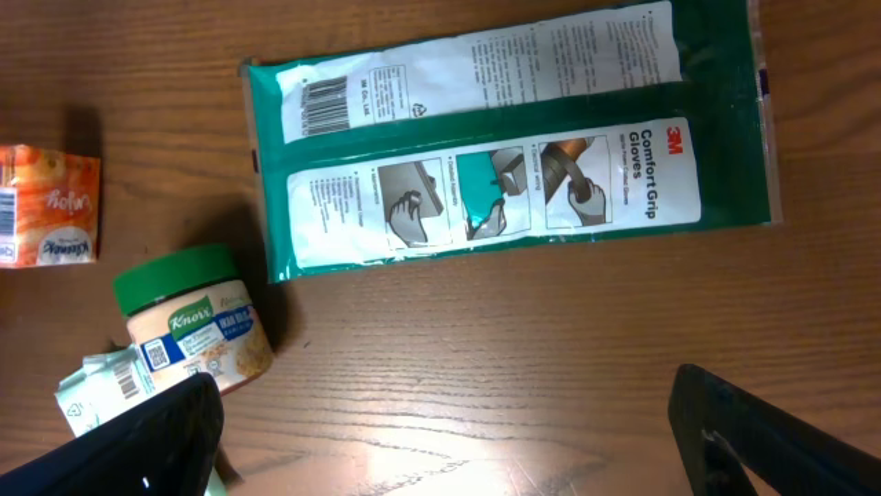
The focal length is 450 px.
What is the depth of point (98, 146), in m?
0.32
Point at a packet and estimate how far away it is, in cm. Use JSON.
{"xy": [438, 146], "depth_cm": 26.4}
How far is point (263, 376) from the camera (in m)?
0.30
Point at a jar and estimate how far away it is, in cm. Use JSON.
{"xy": [194, 325], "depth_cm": 24.3}
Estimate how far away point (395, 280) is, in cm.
29.0
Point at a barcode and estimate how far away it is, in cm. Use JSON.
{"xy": [322, 105], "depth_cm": 27.7}
